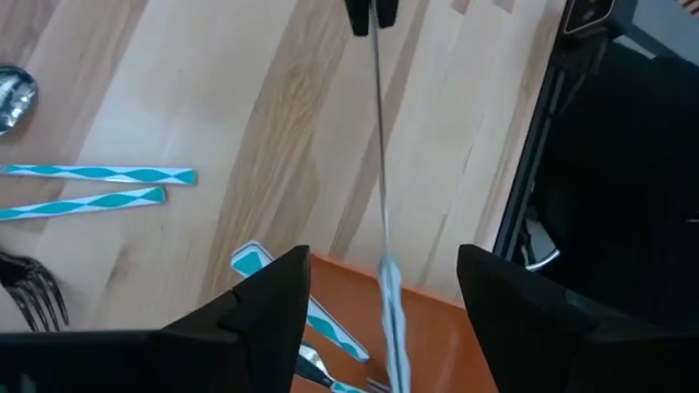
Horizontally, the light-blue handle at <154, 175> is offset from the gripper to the left.
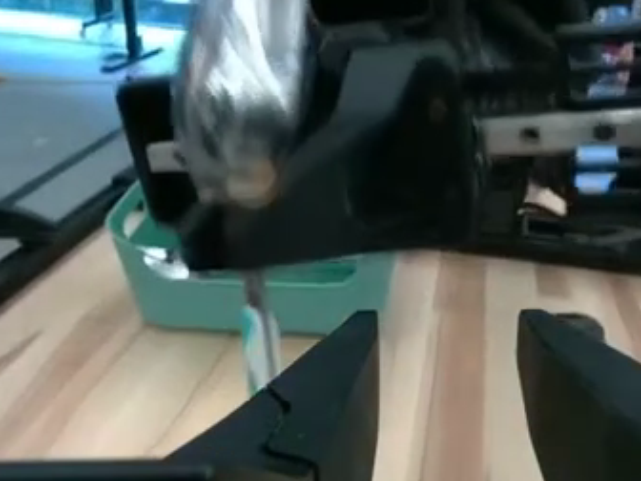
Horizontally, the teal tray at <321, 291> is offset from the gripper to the left.
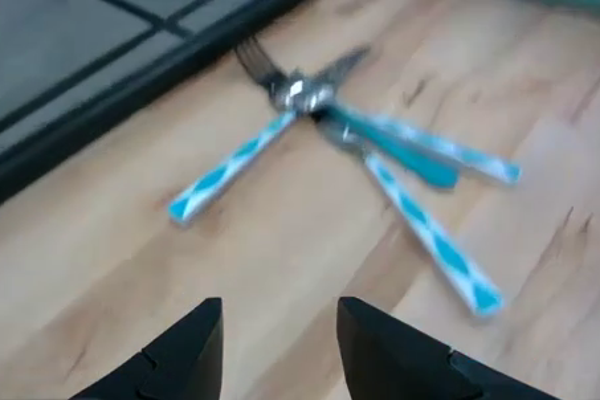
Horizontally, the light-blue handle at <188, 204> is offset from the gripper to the left.
